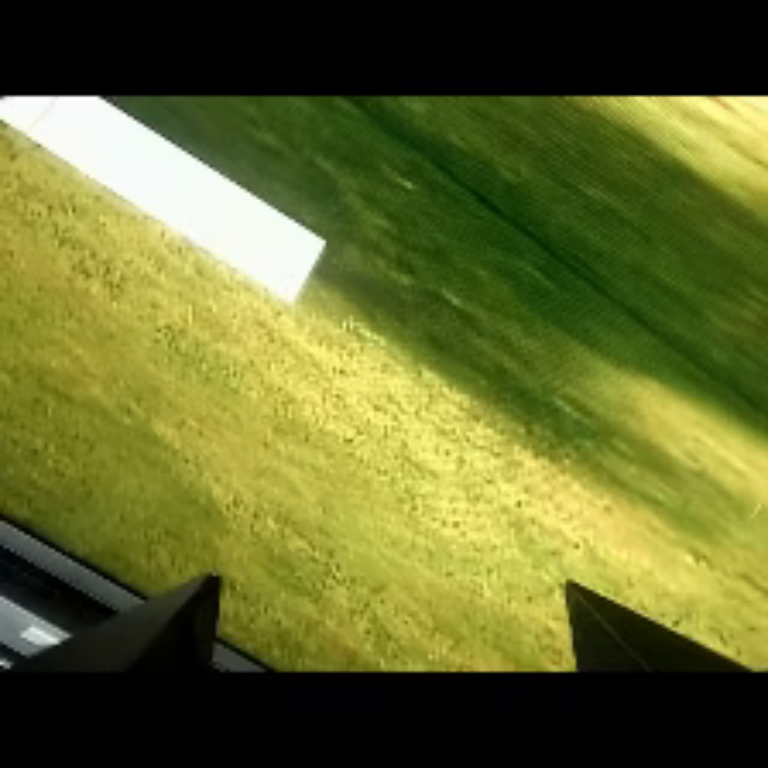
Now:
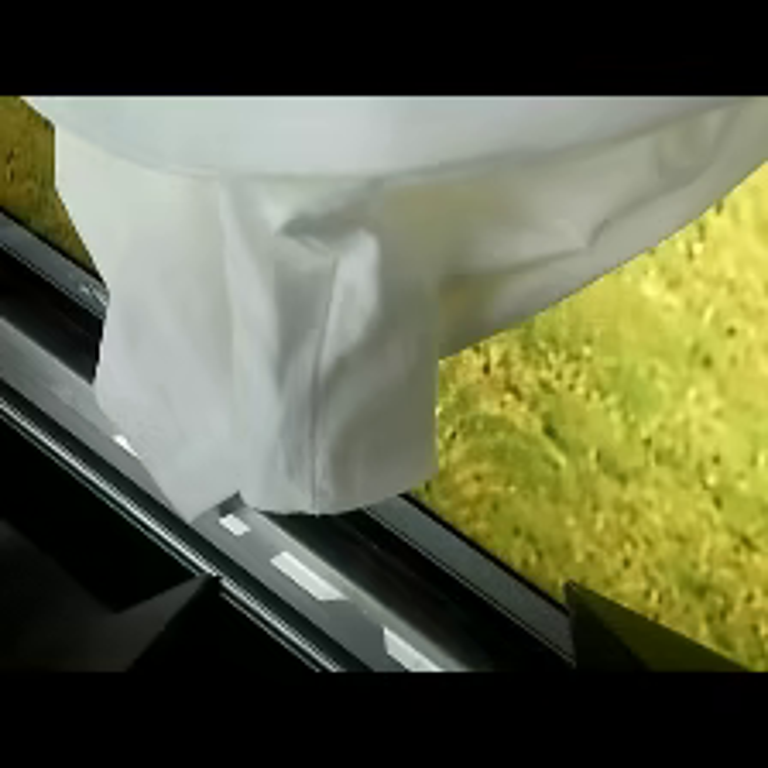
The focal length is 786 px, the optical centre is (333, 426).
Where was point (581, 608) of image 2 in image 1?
on the gripper
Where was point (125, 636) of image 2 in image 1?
on the gripper
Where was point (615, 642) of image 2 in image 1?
on the gripper
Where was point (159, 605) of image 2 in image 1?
on the gripper
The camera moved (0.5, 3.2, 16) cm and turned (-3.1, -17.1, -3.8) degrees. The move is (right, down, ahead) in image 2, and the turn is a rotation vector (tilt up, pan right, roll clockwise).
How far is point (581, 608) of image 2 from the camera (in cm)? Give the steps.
In image 1: it moves with the camera, so can't triangulate
Estimated depth ≈ 15.0 cm
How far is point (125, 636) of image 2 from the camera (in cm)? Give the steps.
In image 1: it moves with the camera, so can't triangulate
Estimated depth ≈ 12.0 cm
